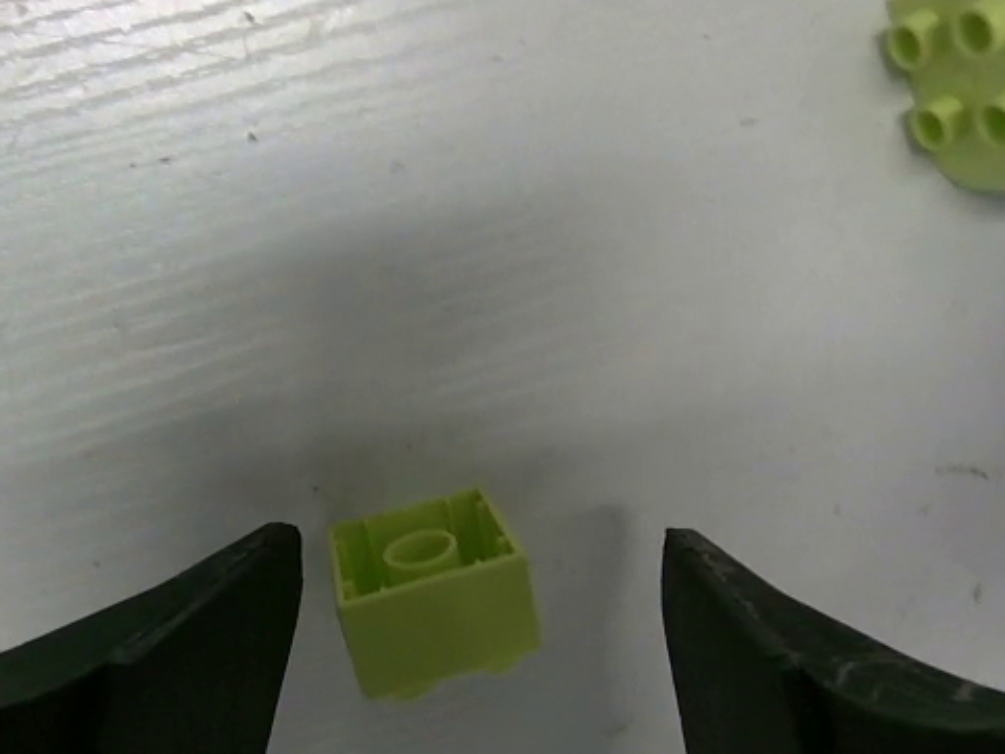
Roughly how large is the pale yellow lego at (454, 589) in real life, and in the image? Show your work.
Real size ≈ 3.2 cm
Endpoints: (341, 620), (529, 570)
Size in the image = √((529 − 341)² + (620 − 570)²) = 195 px
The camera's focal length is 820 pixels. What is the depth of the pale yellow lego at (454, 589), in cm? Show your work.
Depth = focal length × real size ÷ size in the image = 820 × 3.2 ÷ 195 = 13.5 cm
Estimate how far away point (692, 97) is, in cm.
14.8
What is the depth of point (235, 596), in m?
0.12
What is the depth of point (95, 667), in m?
0.08
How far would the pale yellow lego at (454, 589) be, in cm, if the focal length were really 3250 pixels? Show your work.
Depth = focal length × real size ÷ size in the image = 3250 × 3.2 ÷ 195 = 53.3 cm
